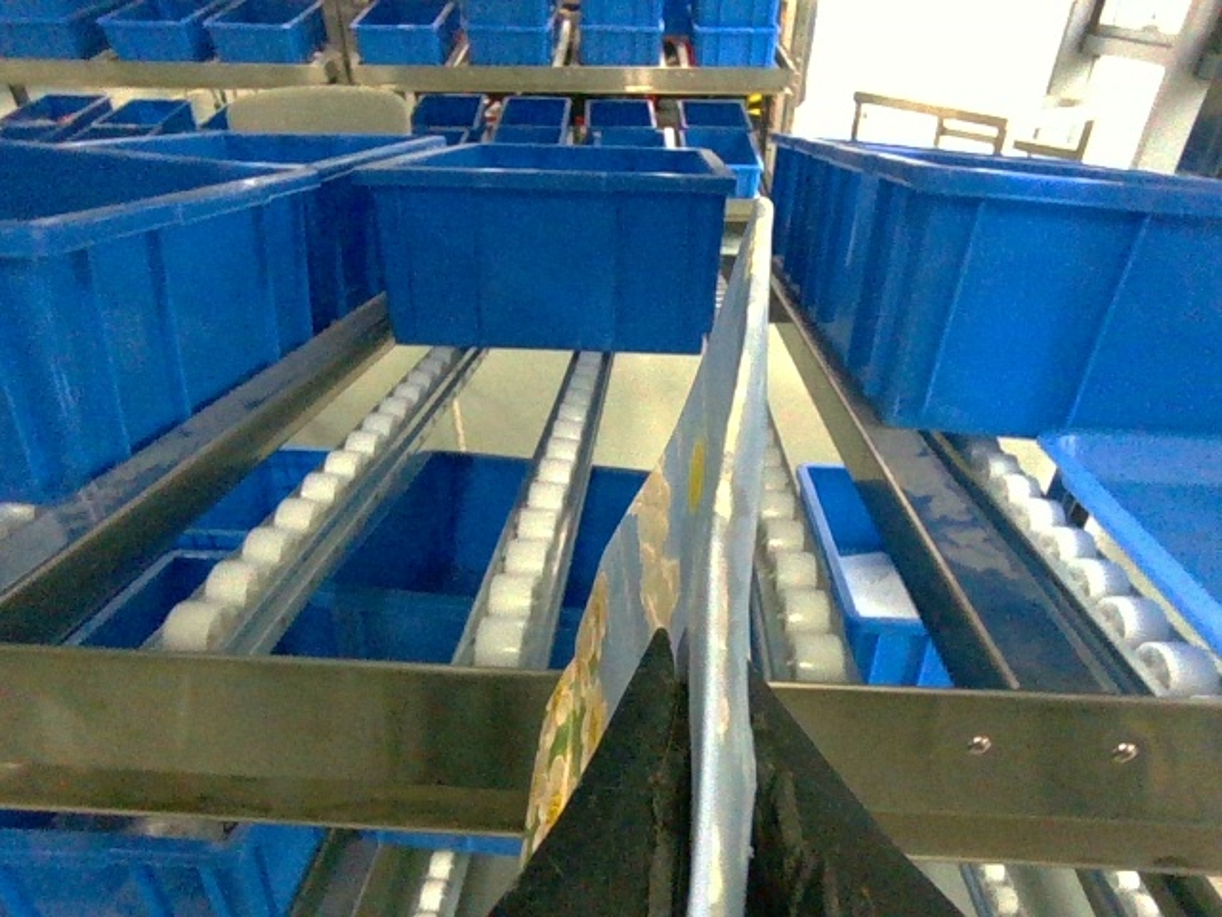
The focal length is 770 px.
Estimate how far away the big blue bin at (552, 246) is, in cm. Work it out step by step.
Physical span ≈ 31.2 cm
Edge pixels: (382, 242), (718, 251)
Span in pixels = sqrt((718 - 382)^2 + (251 - 242)^2) = 336 px
Distance from the camera = focal length * physical span / span in pixels = 770 * 31.2 / 336 = 71.5 cm
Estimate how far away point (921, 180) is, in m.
0.482
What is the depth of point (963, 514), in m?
0.434
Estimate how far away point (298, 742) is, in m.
0.319
